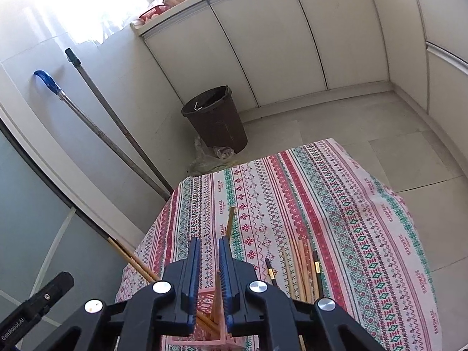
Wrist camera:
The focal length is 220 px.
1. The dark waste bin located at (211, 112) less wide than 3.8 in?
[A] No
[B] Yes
[A]
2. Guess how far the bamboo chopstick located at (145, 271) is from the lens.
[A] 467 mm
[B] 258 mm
[B]
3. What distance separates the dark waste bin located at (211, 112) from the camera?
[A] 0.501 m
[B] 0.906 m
[B]
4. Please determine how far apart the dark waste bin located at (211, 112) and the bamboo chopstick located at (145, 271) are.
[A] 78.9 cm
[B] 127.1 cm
[A]
